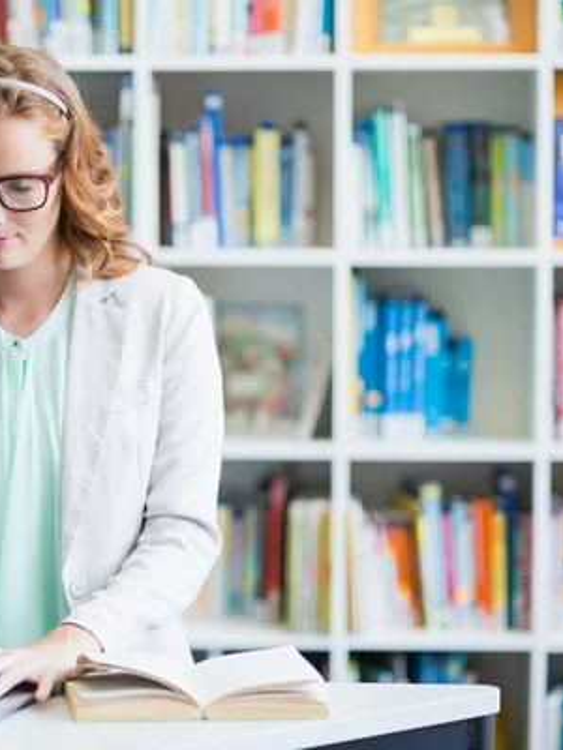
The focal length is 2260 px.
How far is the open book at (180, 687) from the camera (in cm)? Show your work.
Endpoints: (65, 688), (325, 682)
Real size ≈ 23.7 cm
Size in pixels = √((325 - 65)² + (688 - 682)²) = 260 px
Depth = focal length × real size / size in pixels = 2260 × 23.7 / 260 = 206.0 cm
